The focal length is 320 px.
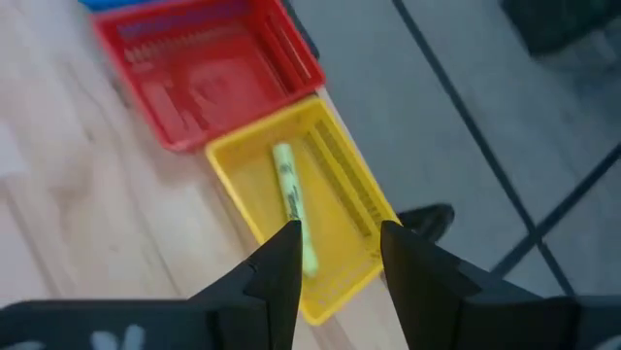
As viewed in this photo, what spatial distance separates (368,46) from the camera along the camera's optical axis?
1582 mm

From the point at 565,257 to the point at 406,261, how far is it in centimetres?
217.1

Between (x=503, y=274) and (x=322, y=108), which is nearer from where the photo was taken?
(x=322, y=108)

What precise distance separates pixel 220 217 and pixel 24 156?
0.497 feet

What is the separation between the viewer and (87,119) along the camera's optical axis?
0.844 ft

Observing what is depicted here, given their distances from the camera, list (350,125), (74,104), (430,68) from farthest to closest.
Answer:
(430,68)
(350,125)
(74,104)

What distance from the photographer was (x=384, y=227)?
102 mm

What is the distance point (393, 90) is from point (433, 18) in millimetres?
664

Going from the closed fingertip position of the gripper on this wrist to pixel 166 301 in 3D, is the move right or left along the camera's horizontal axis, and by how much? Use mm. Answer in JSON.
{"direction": "left", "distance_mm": 27}

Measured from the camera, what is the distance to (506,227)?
5.260ft

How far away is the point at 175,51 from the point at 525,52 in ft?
8.293

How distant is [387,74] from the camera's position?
1581 mm

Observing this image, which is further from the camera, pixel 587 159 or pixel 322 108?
pixel 587 159

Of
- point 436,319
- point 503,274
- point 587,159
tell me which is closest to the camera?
point 436,319

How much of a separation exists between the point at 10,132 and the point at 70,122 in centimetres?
3.8

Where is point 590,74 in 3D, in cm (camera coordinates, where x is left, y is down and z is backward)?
(-211.0, -77.6, -235.9)

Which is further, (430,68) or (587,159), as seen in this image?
(587,159)

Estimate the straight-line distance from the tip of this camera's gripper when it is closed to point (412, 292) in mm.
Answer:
35

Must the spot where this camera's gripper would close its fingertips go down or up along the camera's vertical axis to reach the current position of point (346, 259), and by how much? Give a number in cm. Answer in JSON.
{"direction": "down", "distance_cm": 5.8}

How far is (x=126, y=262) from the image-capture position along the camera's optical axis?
0.790 ft

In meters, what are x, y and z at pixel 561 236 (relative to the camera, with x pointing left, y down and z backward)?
(-1.405, 0.335, -1.752)

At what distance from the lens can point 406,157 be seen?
147.0cm

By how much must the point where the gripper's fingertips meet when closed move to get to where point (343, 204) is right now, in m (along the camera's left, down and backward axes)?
(-0.020, 0.009, -0.203)

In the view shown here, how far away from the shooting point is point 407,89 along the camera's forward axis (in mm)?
1601

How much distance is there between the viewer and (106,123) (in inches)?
10.28

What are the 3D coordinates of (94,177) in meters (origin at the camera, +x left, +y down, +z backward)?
(0.172, 0.000, -0.248)

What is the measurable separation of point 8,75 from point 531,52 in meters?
2.691
